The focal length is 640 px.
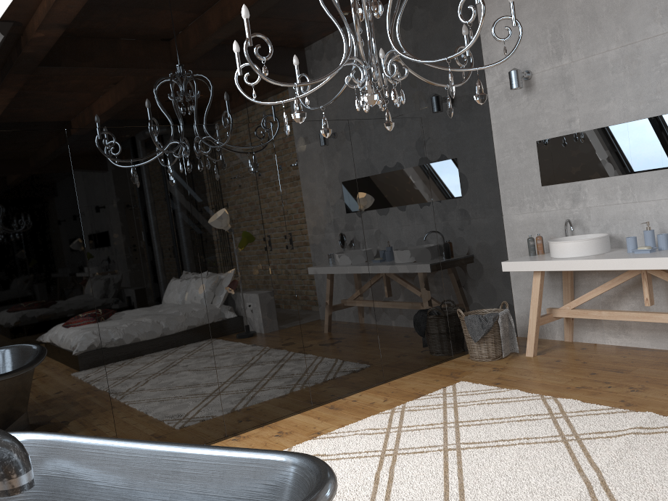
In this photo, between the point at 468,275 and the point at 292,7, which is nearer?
the point at 292,7

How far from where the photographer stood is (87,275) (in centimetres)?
366

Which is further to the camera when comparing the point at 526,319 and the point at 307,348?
the point at 526,319

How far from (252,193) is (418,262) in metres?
1.55

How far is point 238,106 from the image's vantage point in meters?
4.24

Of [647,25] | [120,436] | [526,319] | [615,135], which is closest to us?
[120,436]

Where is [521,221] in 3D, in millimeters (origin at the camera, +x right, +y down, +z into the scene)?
(1632, -252, 5553)

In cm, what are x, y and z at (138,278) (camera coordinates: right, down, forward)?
(-116, 17, 382)

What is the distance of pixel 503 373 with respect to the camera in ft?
15.4

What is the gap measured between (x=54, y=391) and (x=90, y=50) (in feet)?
6.31

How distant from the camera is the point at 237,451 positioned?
7.33ft

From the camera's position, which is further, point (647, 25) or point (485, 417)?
point (647, 25)

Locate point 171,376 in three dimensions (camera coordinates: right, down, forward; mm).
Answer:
(-984, 765, 3916)

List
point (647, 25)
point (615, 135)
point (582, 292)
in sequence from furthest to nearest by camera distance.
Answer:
point (582, 292) → point (615, 135) → point (647, 25)

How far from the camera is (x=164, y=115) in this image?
13.0 ft

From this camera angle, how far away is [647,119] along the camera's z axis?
4.53m

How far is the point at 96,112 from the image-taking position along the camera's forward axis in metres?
3.72

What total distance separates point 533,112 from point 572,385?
232 centimetres

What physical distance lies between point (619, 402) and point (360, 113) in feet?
8.72

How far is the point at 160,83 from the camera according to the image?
3.95 meters

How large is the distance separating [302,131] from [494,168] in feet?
6.58

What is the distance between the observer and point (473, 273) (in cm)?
548

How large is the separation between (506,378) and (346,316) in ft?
4.01
